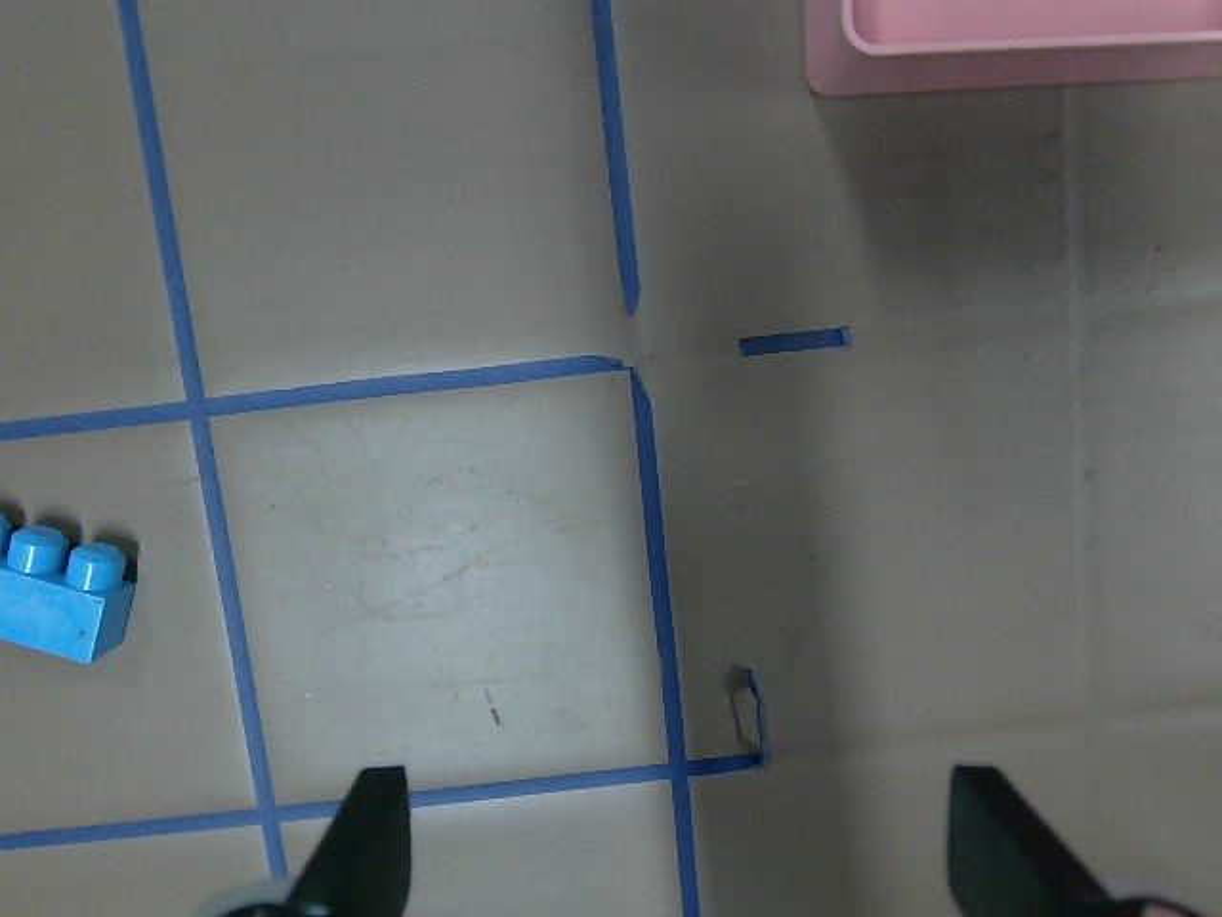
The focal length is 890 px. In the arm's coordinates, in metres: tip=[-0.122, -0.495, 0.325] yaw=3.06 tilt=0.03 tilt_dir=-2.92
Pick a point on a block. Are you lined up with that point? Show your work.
Block: pixel (65, 600)
Spot straight below the gripper: (626, 502)
Error right in the image ≈ -0.297 m
Error up in the image ≈ -0.039 m
Image right, in the arm's axes = (cos(yaw), sin(yaw)) = (cos(3.06), sin(3.06)) = (-0.997, 0.082)
Image up, in the arm's axes = (-sin(yaw), cos(yaw)) = (-0.082, -0.997)
Move = error right × image right + error up × image up = -0.297 × (-0.997, 0.082) + (-0.039) × (-0.082, -0.997) = (0.299, 0.015) m
Target = tip + move = (-0.122, -0.495) + (0.299, 0.015) = (0.177, -0.480) m
Distance to move = √(0.299² + 0.015²) = 0.299 m
Lined up (within 0.02 m)? 0.299 ≥ 0.02, so no
